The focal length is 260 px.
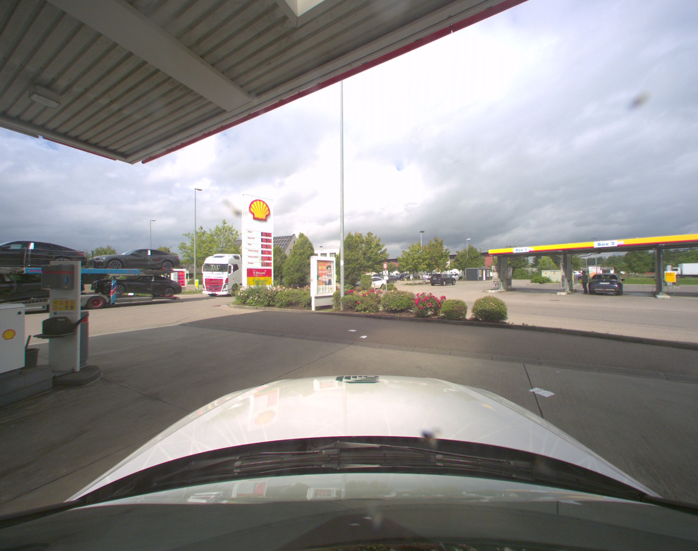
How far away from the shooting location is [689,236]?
48.4 ft

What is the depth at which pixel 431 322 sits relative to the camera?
28.8 ft

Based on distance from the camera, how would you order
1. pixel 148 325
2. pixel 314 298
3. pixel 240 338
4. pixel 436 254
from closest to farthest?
pixel 240 338 < pixel 148 325 < pixel 314 298 < pixel 436 254

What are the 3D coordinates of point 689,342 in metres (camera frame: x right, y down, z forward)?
(8.42, 1.63, 6.38)

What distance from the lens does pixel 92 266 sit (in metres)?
15.9

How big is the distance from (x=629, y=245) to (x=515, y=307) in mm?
13339

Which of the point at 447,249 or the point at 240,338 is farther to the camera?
the point at 447,249

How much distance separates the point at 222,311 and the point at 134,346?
23.3ft

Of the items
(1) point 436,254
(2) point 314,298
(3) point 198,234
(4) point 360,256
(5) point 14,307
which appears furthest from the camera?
(3) point 198,234

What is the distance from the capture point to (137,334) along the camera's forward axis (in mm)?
8150

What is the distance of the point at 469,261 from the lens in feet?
167

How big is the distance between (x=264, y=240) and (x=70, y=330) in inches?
565

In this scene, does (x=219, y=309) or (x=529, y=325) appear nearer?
(x=529, y=325)

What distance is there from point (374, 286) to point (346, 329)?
17701mm

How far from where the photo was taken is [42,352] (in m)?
3.96

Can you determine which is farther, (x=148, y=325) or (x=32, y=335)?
(x=148, y=325)

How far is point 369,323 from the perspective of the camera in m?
8.93

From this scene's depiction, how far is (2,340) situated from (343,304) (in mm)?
9391

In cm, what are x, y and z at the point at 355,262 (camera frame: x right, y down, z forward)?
(69, -126, 2664)

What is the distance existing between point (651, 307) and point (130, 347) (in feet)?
65.7

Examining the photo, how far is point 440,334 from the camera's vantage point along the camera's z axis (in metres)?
6.87

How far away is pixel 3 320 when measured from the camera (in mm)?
3343

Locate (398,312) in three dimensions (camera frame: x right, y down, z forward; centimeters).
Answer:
(196, 144, 1049)
